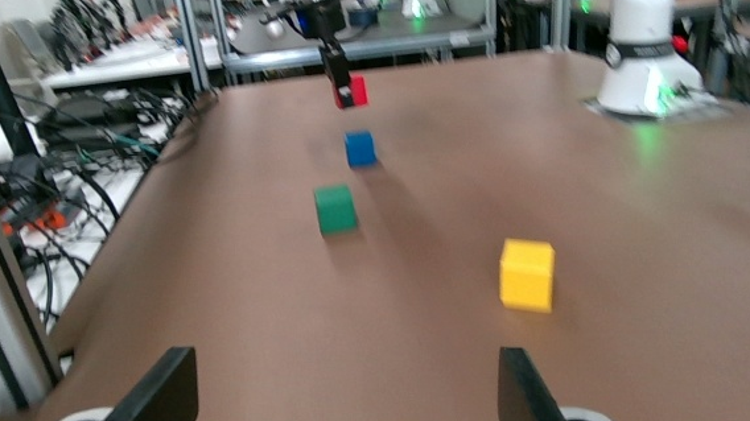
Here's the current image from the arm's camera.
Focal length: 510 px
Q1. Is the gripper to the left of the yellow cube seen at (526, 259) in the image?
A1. Yes.

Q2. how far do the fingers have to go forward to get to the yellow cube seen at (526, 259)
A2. Around 36.2 cm.

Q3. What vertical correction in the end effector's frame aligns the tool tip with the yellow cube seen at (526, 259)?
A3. Down: 6.7 cm.

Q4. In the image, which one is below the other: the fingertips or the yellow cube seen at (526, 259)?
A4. The fingertips.

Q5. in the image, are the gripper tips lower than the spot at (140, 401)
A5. No.

